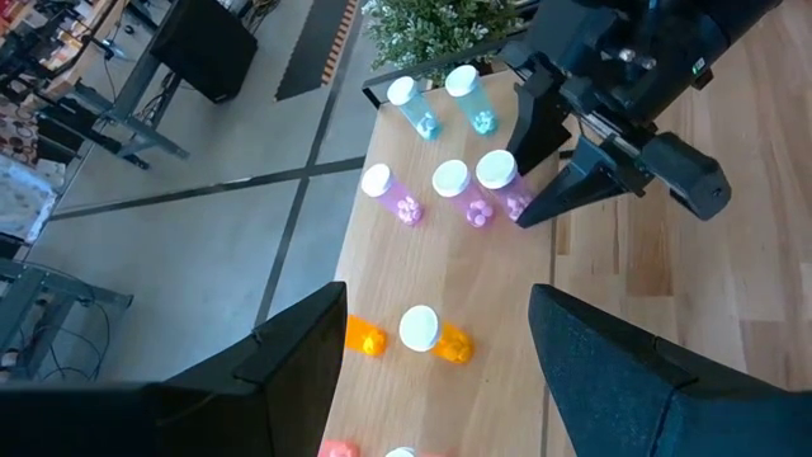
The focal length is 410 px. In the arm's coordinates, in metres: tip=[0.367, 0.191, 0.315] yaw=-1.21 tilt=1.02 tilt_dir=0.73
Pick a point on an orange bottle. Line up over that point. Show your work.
Orange bottle: pixel (426, 335)
Going straight down, the gripper lands at: (585, 405)
Offset right in the picture: about -0.069 m
Offset up in the picture: about 0.036 m
Picture right, in the arm's axes = (cos(yaw), sin(yaw)) = (cos(-1.21), sin(-1.21)) = (0.353, -0.936)
Picture up, in the arm's axes = (-sin(yaw), cos(yaw)) = (0.936, 0.353)
Move = offset right * picture right + offset up * picture up = -0.069 * (0.353, -0.936) + 0.036 * (0.936, 0.353) = (0.009, 0.077) m
Goal = tip + move = (0.367, 0.191) + (0.009, 0.077) = (0.376, 0.268) m
Distance to move = sqrt(0.009^2 + 0.077^2) = 0.078 m
Lined up before the move (within 0.02 m)? 0.078 >= 0.02, so no
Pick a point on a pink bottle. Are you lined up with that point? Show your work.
Pink bottle: pixel (382, 185)
Going straight down, the gripper lands at: (585, 405)
Offset right in the picture: about -0.104 m
Offset up in the picture: about 0.161 m
Picture right, in the arm's axes = (cos(yaw), sin(yaw)) = (cos(-1.21), sin(-1.21)) = (0.353, -0.936)
Picture up, in the arm's axes = (-sin(yaw), cos(yaw)) = (0.936, 0.353)
Move = offset right * picture right + offset up * picture up = -0.104 * (0.353, -0.936) + 0.161 * (0.936, 0.353) = (0.114, 0.154) m
Goal = tip + move = (0.367, 0.191) + (0.114, 0.154) = (0.481, 0.345) m
Distance to move = sqrt(0.114^2 + 0.154^2) = 0.192 m
Lined up (within 0.02 m)? 0.192 >= 0.02, so no
